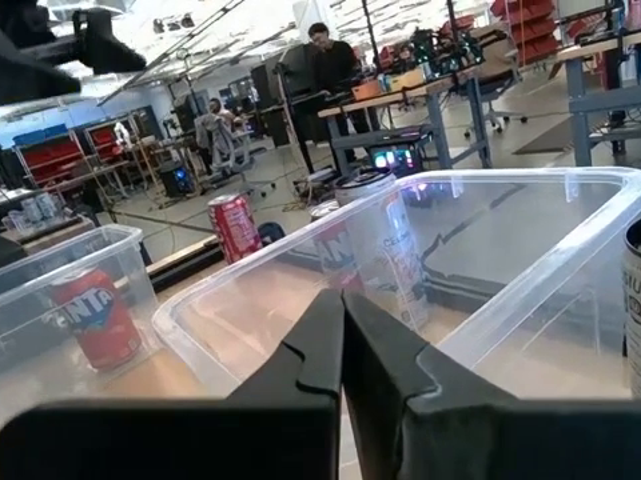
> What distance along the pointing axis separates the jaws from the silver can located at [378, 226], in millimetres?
265
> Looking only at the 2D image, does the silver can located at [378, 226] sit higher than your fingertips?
yes
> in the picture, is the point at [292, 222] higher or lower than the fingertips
higher
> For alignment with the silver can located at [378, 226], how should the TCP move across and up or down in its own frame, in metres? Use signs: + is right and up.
(+0.056, -0.066)
